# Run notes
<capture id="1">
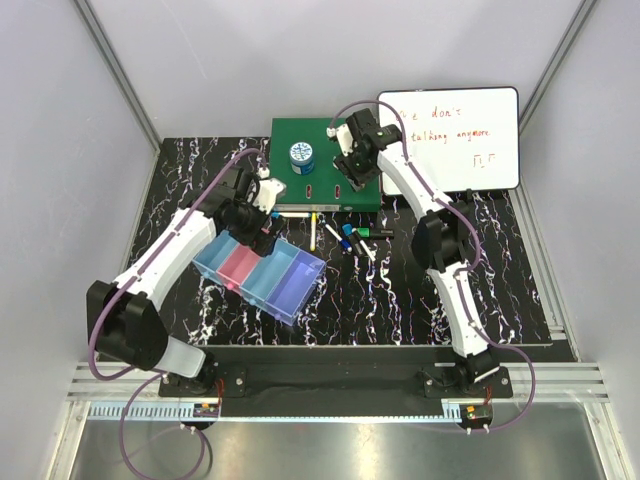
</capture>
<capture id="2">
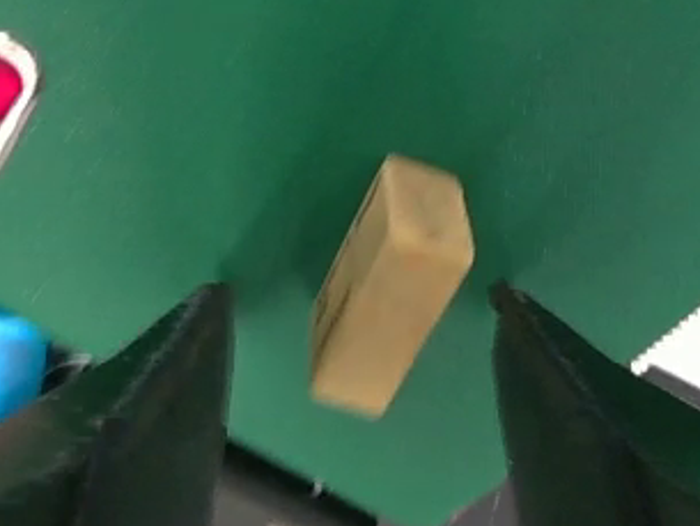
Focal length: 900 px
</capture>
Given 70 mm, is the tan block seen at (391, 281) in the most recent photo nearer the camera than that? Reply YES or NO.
NO.

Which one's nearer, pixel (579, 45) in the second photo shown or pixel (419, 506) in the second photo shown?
Pixel (579, 45) in the second photo shown.

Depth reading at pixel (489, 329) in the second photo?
161 mm.

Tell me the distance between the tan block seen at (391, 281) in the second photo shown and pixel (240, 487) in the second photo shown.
153 mm.

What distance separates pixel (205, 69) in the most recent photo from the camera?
130 mm.

